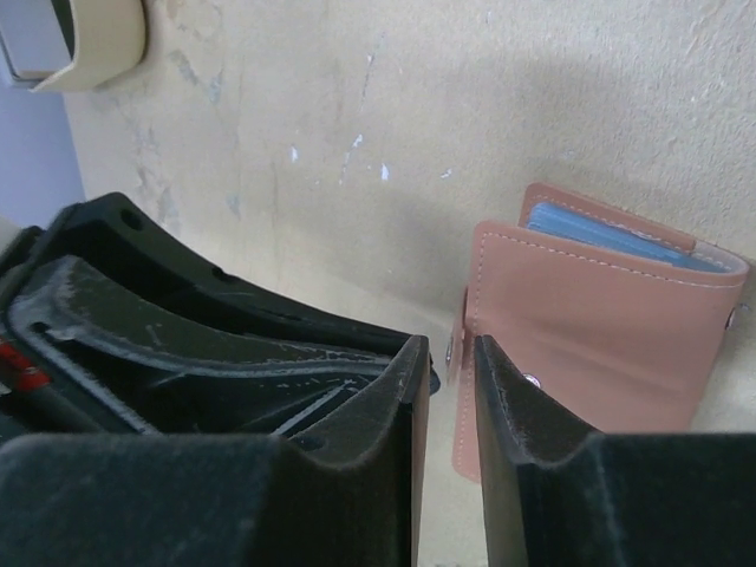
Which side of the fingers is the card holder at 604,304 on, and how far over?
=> right by 4.5 cm
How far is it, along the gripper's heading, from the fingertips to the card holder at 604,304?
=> 1.0 cm
